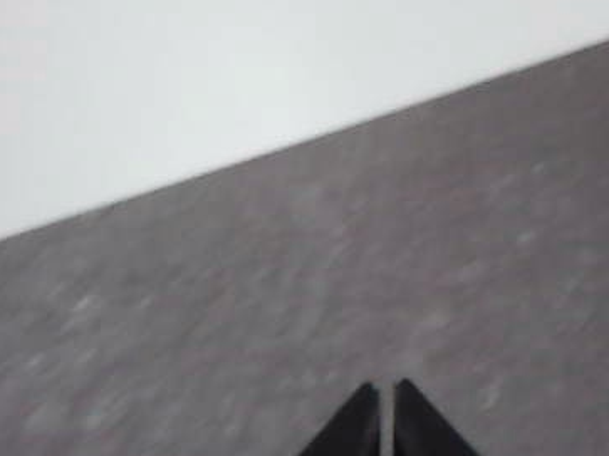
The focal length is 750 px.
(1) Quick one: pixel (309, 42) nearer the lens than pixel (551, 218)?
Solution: Nope
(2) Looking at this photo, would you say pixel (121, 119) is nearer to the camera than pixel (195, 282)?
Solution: Nope
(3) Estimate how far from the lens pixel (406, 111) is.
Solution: 74 cm
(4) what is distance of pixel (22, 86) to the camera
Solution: 81 cm
